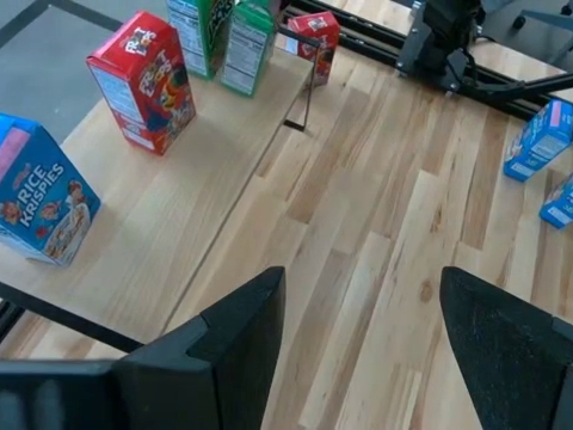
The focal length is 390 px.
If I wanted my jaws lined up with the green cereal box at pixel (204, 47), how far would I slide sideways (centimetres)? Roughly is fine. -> Left 16 centimetres
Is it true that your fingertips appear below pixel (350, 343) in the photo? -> No
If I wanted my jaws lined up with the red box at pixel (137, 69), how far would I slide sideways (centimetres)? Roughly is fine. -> Left 18 centimetres
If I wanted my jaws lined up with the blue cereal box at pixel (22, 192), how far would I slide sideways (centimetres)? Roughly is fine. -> Left 24 centimetres
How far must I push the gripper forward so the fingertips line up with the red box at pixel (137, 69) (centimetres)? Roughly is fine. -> 25 centimetres
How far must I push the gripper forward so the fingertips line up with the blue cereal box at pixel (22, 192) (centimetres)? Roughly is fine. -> 18 centimetres
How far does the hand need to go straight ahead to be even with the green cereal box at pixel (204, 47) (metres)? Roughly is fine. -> 0.37 metres
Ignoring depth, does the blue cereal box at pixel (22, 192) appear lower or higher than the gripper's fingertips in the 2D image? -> Higher
